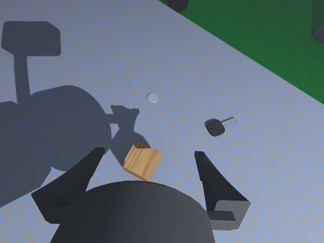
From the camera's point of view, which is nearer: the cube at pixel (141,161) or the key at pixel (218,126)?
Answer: cube
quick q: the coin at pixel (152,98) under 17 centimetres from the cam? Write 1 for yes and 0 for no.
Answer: 0
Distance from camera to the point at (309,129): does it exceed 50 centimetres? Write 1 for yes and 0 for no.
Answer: 0
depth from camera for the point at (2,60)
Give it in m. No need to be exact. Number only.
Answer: 0.30
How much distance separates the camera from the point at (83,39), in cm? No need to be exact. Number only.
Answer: 34
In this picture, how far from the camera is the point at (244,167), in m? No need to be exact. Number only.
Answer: 0.24
